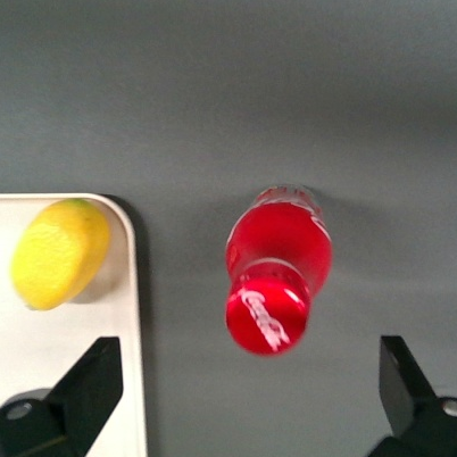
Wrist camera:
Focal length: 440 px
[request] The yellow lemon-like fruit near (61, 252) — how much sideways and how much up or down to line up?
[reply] left: 120 mm, then up: 3 mm
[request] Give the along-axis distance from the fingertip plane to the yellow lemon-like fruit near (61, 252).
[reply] approx. 112 mm
